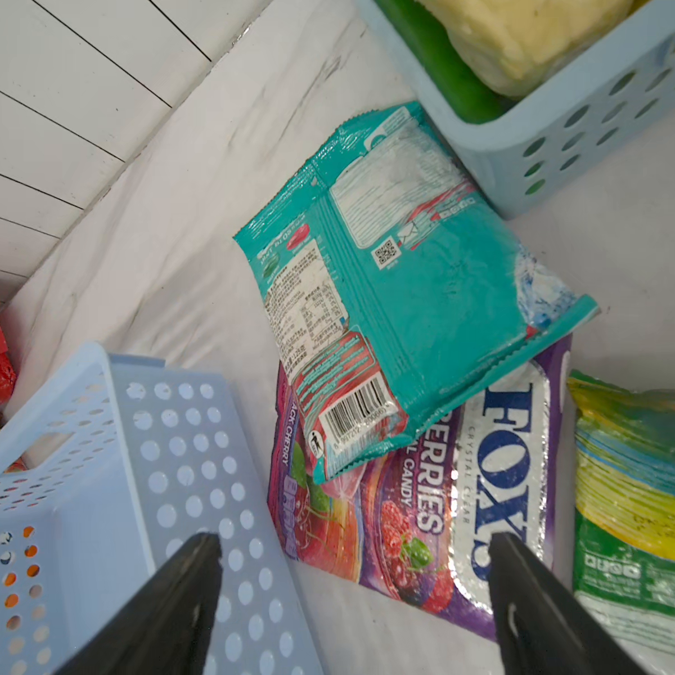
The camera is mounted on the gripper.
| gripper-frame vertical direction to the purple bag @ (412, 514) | down |
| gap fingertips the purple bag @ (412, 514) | 0.080m |
